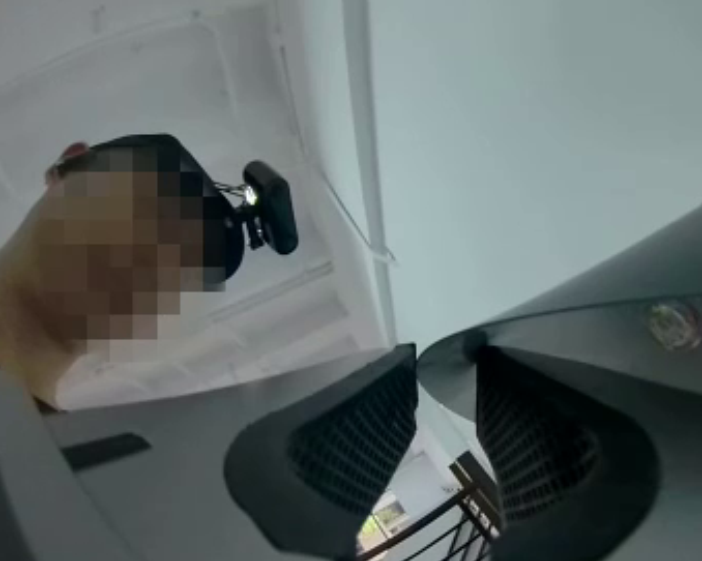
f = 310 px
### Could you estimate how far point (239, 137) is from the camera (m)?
1.72 metres.

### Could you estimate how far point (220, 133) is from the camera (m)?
1.66 metres.

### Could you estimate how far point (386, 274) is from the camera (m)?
1.49 metres.

